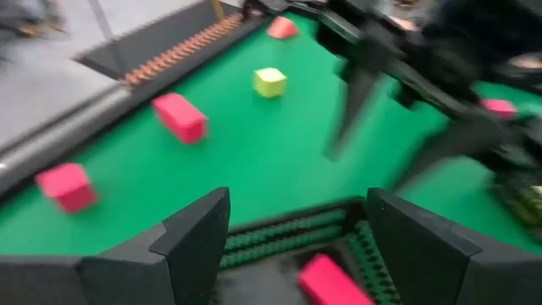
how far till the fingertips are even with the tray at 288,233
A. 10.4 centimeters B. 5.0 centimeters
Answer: A.
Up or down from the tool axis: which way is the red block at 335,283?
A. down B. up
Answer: A.
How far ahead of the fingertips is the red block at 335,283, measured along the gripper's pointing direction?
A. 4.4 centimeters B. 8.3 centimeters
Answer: B.
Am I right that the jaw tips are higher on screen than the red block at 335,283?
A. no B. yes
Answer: B.
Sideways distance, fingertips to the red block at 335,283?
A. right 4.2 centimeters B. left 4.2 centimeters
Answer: A.
